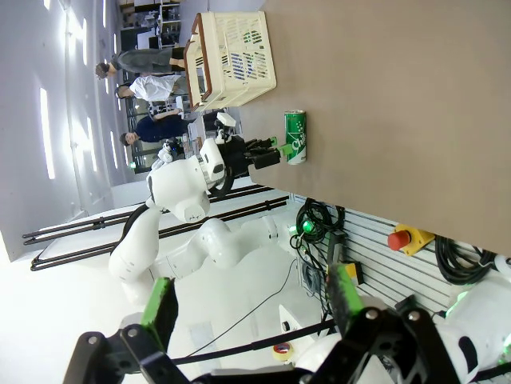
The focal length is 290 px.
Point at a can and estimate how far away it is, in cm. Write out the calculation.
Location: (295, 138)
Opposite edges: (295, 110), (295, 163)
Apparent span = 163 - 110 = 53 px
True span: about 13.7 cm
Distance = focal length * true span / apparent span = 290 * 13.7 / 53 = 75.0 cm
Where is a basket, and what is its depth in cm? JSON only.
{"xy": [231, 56], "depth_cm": 74.0}
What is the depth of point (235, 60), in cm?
74.7
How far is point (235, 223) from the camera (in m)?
1.801
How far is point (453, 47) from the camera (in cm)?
28.3
